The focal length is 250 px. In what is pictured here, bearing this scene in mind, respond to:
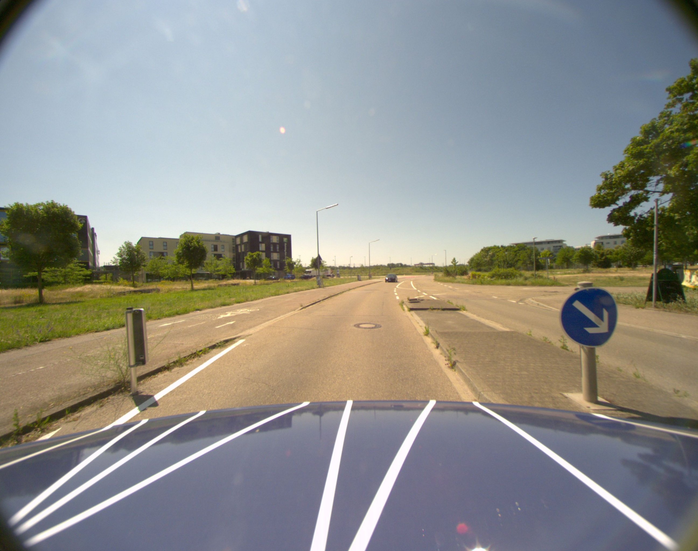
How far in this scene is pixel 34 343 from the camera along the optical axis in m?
5.64

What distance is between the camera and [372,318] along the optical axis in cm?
918

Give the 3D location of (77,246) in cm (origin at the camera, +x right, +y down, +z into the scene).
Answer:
(-1931, -226, 1735)

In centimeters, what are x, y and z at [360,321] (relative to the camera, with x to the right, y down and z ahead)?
(34, 147, 835)

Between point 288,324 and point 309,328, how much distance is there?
993mm

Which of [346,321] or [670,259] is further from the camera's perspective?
[670,259]

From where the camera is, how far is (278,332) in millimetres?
7002

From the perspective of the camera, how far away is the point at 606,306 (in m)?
9.83

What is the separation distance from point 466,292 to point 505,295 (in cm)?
329

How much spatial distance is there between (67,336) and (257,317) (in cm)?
487

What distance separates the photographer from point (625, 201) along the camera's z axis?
1305cm

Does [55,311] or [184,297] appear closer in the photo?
[55,311]

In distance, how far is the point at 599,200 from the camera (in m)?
13.8

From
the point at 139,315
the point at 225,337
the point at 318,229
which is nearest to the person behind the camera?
the point at 225,337

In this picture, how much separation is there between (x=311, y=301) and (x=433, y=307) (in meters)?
7.02

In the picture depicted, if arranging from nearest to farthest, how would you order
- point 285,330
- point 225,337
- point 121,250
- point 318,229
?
point 225,337, point 285,330, point 318,229, point 121,250

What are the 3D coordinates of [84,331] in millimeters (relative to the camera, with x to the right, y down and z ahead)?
(-7181, 1452, 6626)

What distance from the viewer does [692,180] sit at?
10903 millimetres

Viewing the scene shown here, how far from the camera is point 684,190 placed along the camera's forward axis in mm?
10648

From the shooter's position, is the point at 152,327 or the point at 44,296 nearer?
the point at 152,327

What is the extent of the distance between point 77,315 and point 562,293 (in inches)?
1124

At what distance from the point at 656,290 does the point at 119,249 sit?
1956 inches

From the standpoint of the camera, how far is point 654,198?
42.7 ft
